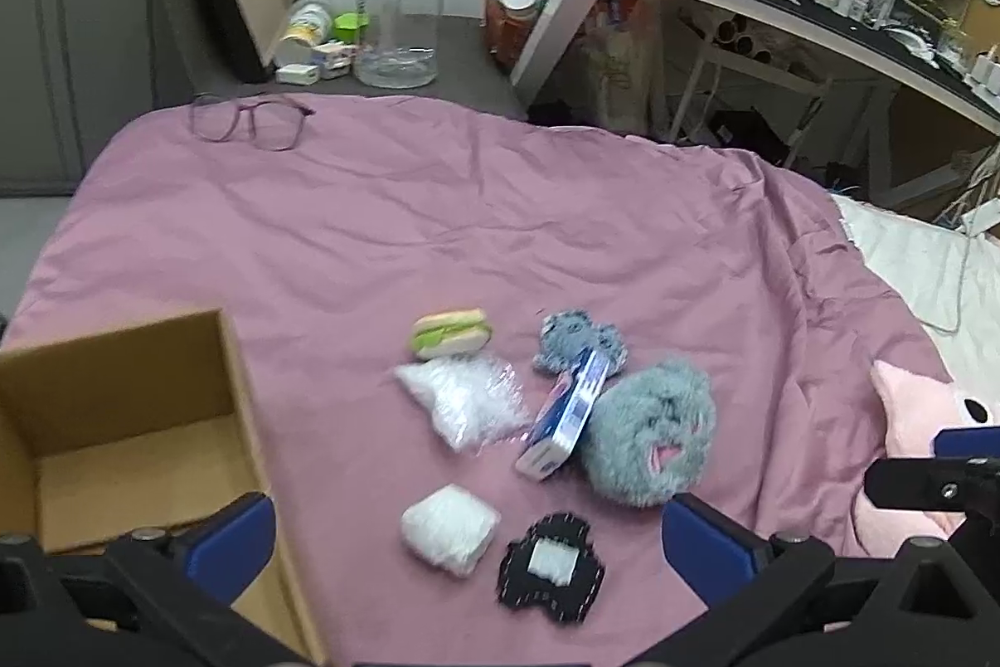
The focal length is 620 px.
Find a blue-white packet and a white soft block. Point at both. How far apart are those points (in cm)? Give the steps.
Blue-white packet: pixel (564, 417), depth ≈ 35.0 cm
White soft block: pixel (447, 529), depth ≈ 32.7 cm
Offset in the image plane ≈ 8.9 cm
Depth offset = 35.0 − 32.7 = 2.3 cm
Distance = √(offset in the image plane² + depth offset²) = √(8.9² + 2.3²) = 9.2 cm
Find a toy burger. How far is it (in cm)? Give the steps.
Position in the image: (452, 332)
Opposite edges: (409, 340), (491, 327)
Size in pixels = √((491 − 409)² + (340 − 327)²) = 83 px
Physical size ≈ 5.9 cm
Depth = focal length × physical size / size in pixels = 620 × 5.9 / 83 = 44.1 cm
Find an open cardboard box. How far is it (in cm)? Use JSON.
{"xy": [104, 412], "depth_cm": 32.5}
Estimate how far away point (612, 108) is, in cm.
101.6
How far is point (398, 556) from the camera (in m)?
0.337
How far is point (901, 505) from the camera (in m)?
0.176
